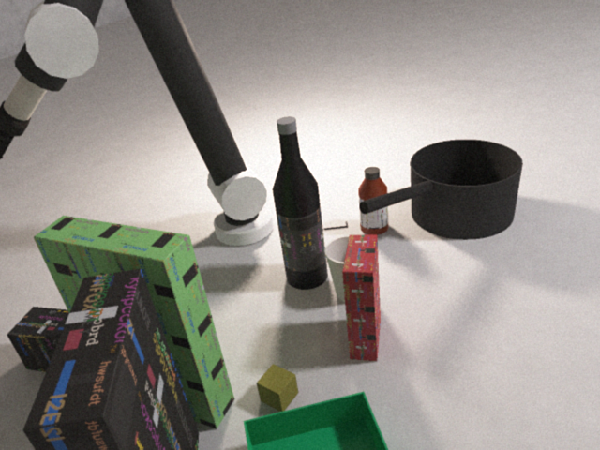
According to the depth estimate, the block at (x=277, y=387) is 680 mm from the camera.
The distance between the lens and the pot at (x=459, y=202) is 933 mm.
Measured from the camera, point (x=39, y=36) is 667 mm away.
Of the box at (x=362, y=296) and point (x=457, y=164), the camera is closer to the box at (x=362, y=296).
